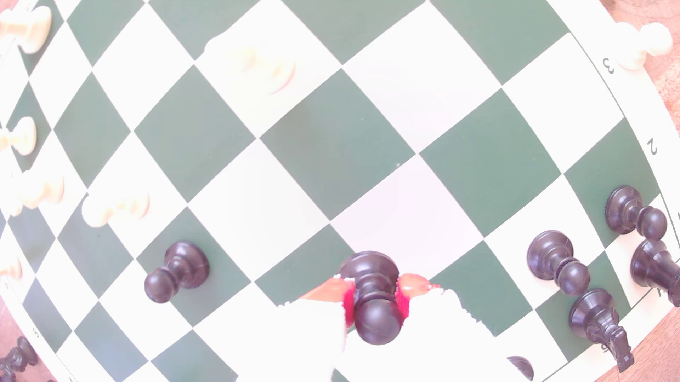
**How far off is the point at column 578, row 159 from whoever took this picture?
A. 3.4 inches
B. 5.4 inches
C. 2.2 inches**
B.

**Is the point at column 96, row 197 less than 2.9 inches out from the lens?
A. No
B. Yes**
A.

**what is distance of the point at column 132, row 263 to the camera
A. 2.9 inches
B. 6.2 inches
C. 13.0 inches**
B.

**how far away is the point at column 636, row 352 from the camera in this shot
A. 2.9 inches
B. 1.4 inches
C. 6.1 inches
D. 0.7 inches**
C.

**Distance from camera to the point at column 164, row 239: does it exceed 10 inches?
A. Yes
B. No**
B.

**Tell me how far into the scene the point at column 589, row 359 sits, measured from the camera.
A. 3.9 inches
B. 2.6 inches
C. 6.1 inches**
C.

